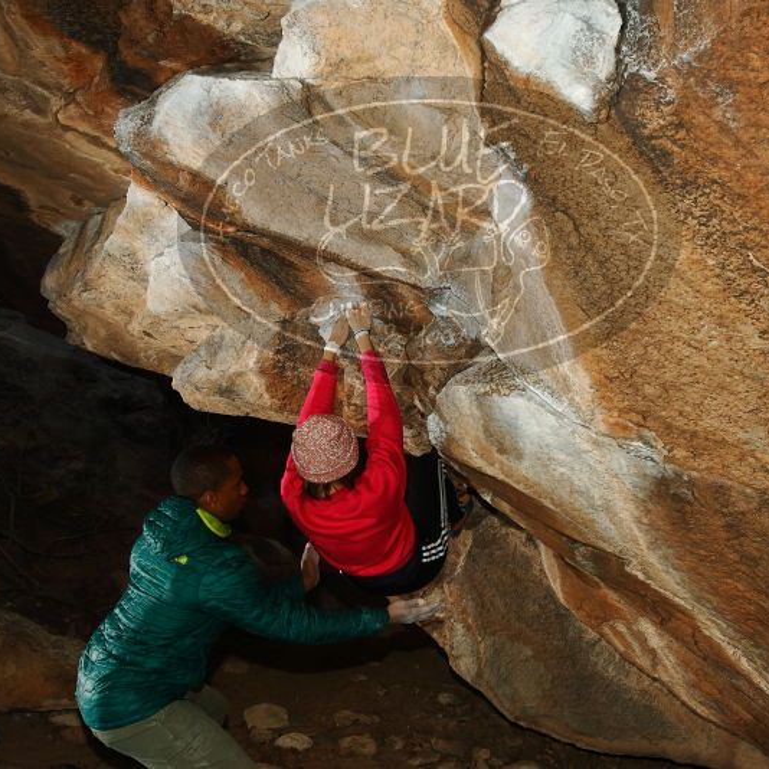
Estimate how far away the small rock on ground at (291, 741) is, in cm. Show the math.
Opposite edges: (275, 739), (313, 744)
Real span ≈ 19.3 cm
Span in the image = √((313 - 275)² + (744 - 739)²) = 38 px
Focal length ≈ 870 px
Distance = focal length · real span / span in the image = 870 · 19.3 / 38 = 441.9 cm
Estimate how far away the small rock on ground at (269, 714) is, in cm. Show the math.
Opposite edges: (243, 716), (289, 716)
Real span ≈ 24.1 cm
Span in the image = 289 - 243 = 46 px
Distance = focal length · real span / span in the image = 870 · 24.1 / 46 = 455.8 cm
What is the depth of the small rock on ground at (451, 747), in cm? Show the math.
Opposite edges: (431, 745), (467, 750)
Real span ≈ 18.0 cm
Span in the image = √((467 - 431)² + (750 - 745)²) = 36 px
Distance = focal length · real span / span in the image = 870 · 18.0 / 36 = 435.0 cm
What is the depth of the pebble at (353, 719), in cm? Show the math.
Opposite edges: (333, 718), (379, 718)
Real span ≈ 24.0 cm
Span in the image = 379 - 333 = 46 px
Distance = focal length · real span / span in the image = 870 · 24.0 / 46 = 453.9 cm
